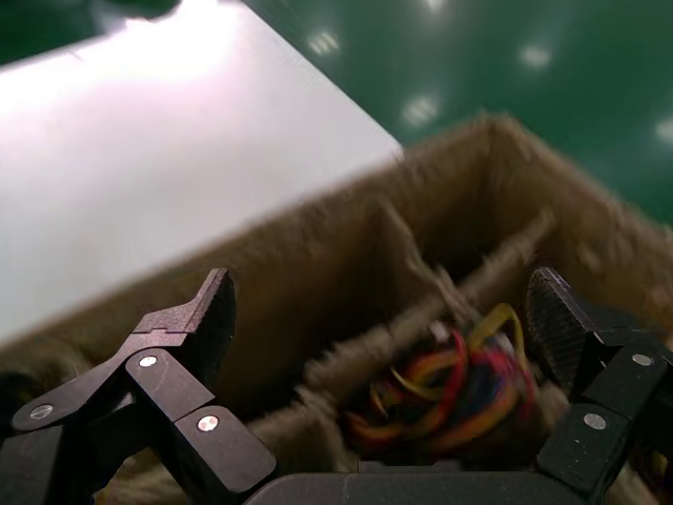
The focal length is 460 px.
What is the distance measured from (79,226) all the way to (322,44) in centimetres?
45.9

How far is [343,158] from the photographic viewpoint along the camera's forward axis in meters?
0.626

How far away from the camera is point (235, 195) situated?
0.602 metres

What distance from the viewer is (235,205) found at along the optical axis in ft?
1.937

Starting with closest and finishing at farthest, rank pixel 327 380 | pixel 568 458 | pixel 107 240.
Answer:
pixel 568 458 < pixel 327 380 < pixel 107 240

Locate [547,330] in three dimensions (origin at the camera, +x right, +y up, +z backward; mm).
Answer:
(61, -23, -131)

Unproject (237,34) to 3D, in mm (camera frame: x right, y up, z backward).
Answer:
(-173, 382, -808)

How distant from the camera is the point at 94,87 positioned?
73.9 centimetres

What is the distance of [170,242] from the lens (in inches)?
21.93

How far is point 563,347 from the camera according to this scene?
12.1cm

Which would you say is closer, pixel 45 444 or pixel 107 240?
pixel 45 444

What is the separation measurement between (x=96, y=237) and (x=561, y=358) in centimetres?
57.3

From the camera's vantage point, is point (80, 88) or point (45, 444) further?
point (80, 88)

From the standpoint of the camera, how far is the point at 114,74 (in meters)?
0.759

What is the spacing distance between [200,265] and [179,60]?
67.6 centimetres

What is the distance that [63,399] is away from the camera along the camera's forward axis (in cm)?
9.1

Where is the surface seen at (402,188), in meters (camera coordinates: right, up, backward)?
(0.037, 0.036, -0.257)

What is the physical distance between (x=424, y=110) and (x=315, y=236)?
45.7 centimetres

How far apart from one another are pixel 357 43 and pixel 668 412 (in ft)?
2.451

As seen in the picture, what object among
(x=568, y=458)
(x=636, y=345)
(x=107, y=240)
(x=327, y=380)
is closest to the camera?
(x=568, y=458)

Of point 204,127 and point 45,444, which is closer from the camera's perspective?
point 45,444

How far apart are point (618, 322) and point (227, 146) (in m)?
0.611

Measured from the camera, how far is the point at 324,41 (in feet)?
2.466
